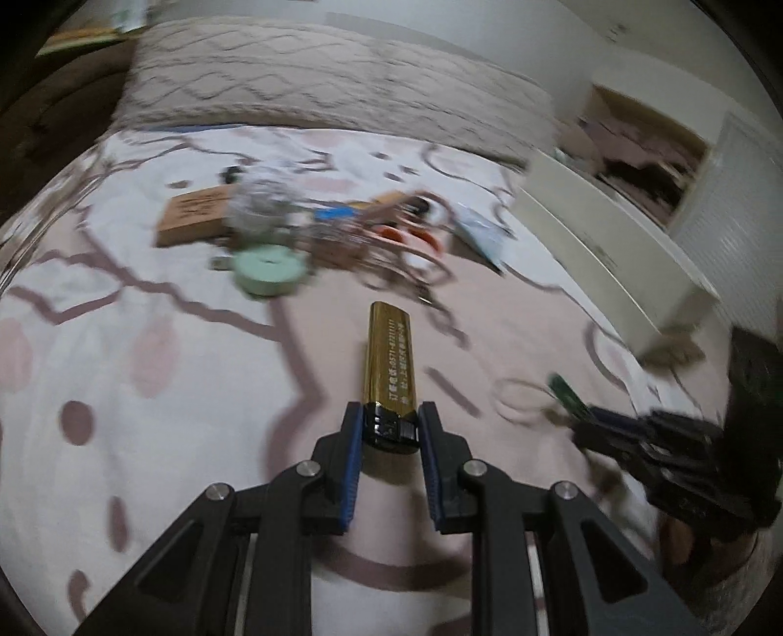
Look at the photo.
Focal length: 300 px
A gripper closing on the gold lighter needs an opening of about 0.02 m.
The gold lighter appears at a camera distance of 0.12 m.
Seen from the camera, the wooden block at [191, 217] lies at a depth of 0.18 m.
